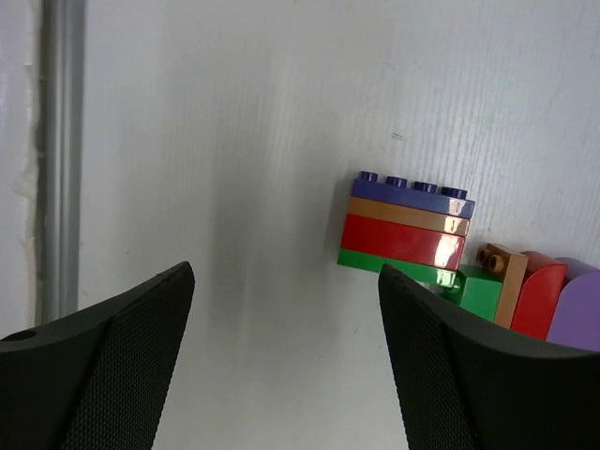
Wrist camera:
<question>With scissors working down from the picture's top, which of the purple brick seen at (376, 191) or the smaller green brick seen at (357, 260) do they reach first?</question>
<answer>the purple brick</answer>
<question>Would the purple brick seen at (376, 191) have a bigger row number than the smaller green brick seen at (357, 260) in an image array where row 0 is the top?</question>
<answer>no</answer>
